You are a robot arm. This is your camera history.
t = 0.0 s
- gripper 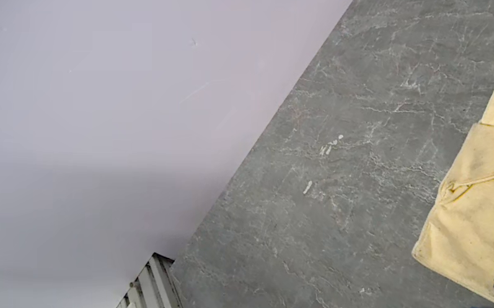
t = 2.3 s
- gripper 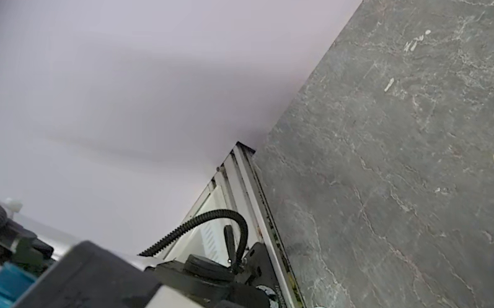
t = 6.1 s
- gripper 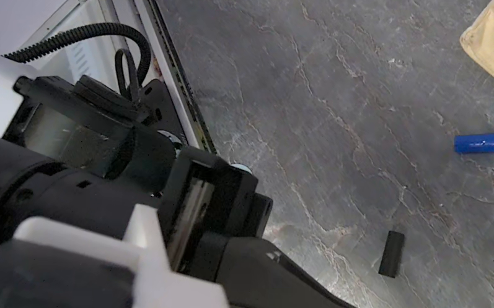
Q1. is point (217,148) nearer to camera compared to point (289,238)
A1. nope

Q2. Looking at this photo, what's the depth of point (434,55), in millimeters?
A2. About 343 millimeters from the camera.

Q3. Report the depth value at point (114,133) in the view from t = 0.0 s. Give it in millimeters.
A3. Its depth is about 633 millimeters.

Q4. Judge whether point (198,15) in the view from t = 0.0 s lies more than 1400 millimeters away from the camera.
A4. nope

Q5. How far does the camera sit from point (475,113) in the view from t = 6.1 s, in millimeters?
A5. Looks like 307 millimeters.

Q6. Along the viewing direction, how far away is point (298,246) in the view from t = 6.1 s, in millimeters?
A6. About 366 millimeters from the camera.

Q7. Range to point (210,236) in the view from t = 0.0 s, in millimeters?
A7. About 618 millimeters.

